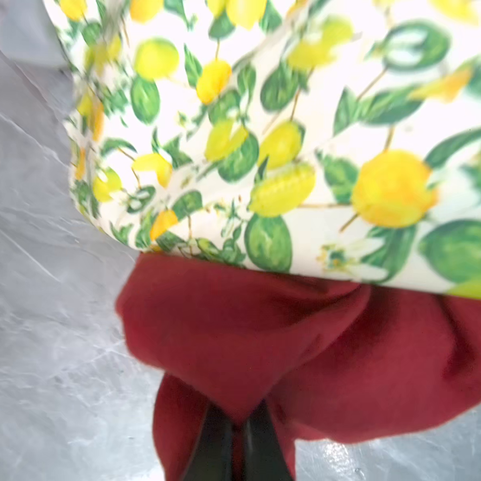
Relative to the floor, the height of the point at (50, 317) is 0.0 cm.
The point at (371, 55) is 14.0 cm above the floor.
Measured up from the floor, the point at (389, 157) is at 14.1 cm.
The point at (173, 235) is 9.2 cm above the floor.
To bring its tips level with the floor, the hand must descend 11.3 cm.
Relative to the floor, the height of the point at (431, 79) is 14.6 cm.
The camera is 21.6 cm above the floor.
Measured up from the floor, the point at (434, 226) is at 14.3 cm.
